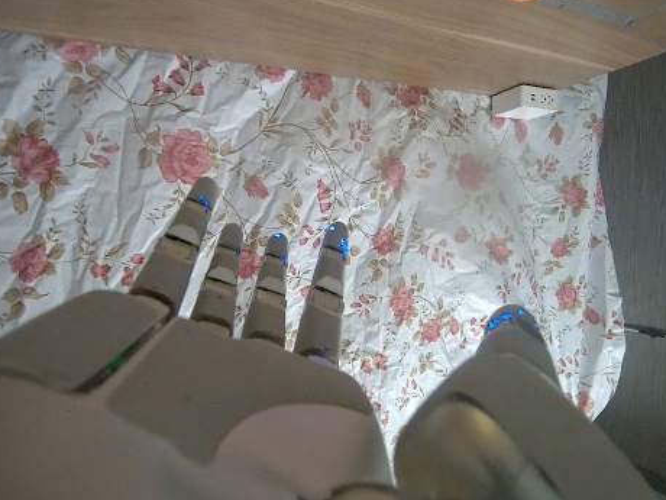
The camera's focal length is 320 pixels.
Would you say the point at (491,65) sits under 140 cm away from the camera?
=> Yes.
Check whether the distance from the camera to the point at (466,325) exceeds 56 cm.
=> Yes.
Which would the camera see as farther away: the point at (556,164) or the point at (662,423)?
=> The point at (662,423).
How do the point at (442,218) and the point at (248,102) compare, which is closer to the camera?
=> The point at (248,102).
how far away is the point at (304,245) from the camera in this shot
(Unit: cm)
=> 58.0 cm.
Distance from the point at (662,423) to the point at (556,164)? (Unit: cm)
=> 133.7 cm.
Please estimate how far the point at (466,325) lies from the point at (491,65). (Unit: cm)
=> 47.2 cm.
